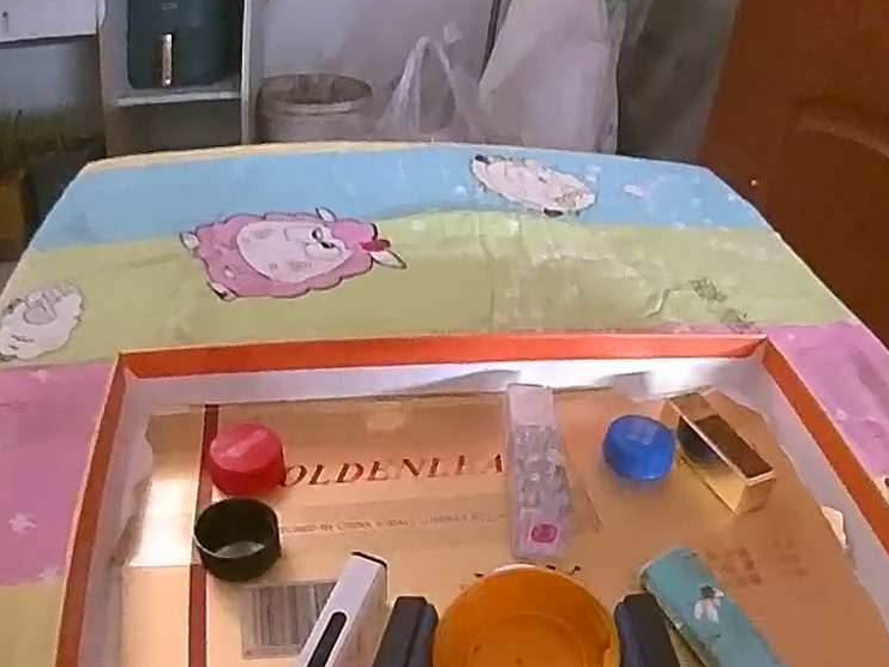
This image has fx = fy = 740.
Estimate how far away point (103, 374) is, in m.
0.30
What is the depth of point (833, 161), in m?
0.78
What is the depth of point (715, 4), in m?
1.33
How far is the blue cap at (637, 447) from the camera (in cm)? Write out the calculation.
True size ≈ 3.1 cm
Endpoints: (604, 436), (674, 459)
Size in pixels = sqrt((674 - 604)^2 + (459 - 436)^2) = 74 px
Distance from the camera = focal length * true size / size in pixels = 740 * 3.1 / 74 = 31.0 cm
